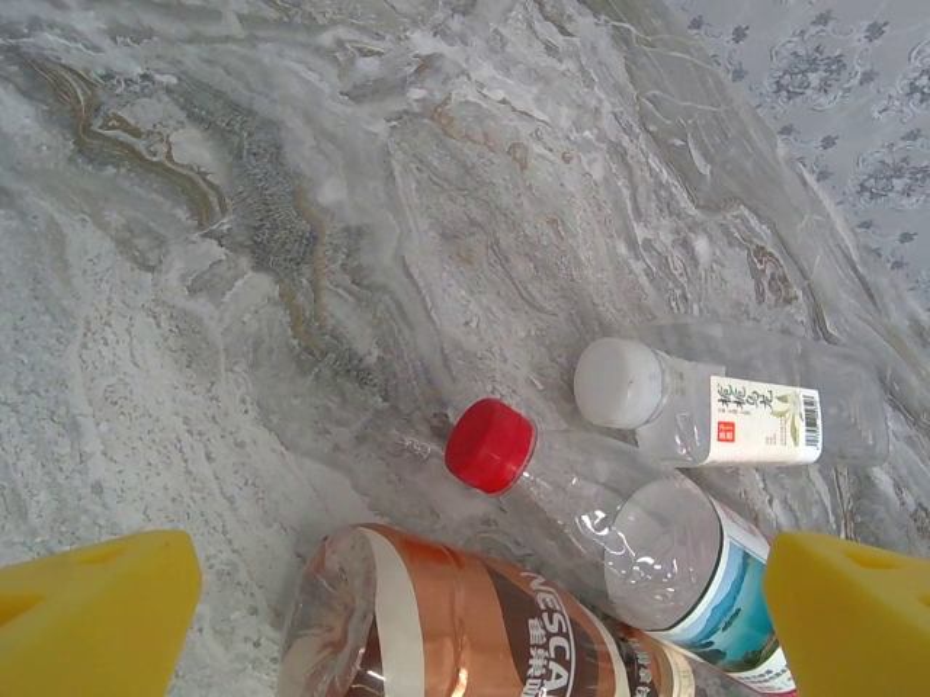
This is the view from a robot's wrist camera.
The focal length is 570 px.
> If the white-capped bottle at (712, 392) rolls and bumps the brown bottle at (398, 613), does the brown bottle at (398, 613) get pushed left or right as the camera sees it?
left
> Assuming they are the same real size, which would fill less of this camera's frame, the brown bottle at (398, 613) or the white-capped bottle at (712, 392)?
the white-capped bottle
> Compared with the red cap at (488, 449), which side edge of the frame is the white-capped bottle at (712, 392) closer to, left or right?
right
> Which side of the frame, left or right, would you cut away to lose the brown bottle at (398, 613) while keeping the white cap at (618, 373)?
left
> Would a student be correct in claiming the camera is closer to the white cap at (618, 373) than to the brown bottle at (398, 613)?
no
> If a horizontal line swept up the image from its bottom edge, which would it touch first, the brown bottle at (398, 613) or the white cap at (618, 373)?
the brown bottle
